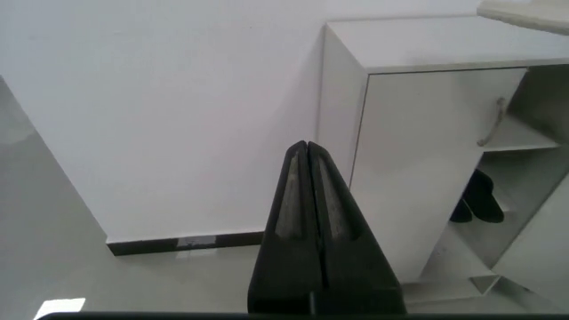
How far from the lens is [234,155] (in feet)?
1.825

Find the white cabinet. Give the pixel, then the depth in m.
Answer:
(418, 40), 0.338 m

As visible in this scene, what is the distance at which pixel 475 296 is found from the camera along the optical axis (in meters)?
0.622

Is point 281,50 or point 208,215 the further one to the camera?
point 208,215

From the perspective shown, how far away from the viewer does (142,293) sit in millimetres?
644

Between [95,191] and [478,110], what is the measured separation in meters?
0.669

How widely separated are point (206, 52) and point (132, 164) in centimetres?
26.9

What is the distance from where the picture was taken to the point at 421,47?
0.320 m

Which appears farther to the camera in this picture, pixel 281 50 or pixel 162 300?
pixel 162 300

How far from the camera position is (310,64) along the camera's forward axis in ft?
1.499

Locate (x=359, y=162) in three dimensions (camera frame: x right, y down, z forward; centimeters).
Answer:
(9.3, -0.3, 35.6)

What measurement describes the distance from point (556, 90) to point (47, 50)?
2.433 ft

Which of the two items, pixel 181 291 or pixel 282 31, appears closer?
pixel 282 31

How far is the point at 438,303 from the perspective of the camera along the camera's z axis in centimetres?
61.9

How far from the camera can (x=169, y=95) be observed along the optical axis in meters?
0.472

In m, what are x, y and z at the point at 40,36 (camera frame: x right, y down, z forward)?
(-0.339, -0.179, 0.404)

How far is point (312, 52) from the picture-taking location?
0.445 meters

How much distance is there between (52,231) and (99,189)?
0.322m
